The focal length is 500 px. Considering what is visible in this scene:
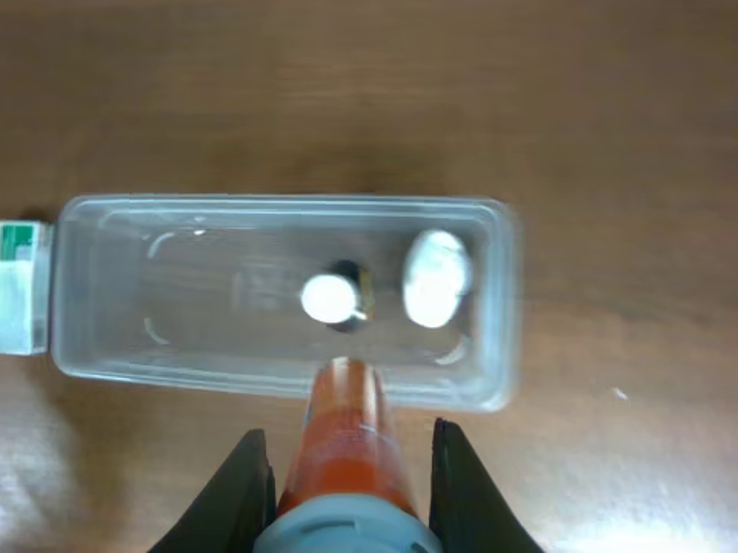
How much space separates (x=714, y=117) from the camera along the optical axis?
0.41m

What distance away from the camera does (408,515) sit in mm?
72

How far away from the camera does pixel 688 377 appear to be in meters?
0.40

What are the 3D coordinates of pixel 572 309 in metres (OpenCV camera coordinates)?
(0.160, 0.026, 0.412)

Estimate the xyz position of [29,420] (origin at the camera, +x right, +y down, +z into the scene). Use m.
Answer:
(-0.328, 0.140, 0.451)

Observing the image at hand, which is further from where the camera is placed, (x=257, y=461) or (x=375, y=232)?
(x=375, y=232)

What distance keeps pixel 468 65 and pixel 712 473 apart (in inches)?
14.61

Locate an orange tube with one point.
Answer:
(345, 415)

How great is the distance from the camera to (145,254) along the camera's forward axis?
1.461 ft

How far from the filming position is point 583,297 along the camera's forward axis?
0.41 meters

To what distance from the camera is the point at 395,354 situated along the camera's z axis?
0.42 m

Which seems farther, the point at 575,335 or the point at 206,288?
the point at 206,288

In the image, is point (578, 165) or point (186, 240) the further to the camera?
point (186, 240)

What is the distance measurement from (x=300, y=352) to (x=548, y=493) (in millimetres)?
228

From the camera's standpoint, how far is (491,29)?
42.6 centimetres

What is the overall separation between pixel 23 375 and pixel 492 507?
0.53 meters

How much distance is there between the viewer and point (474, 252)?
1.375 ft

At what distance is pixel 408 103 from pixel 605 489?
0.35 m
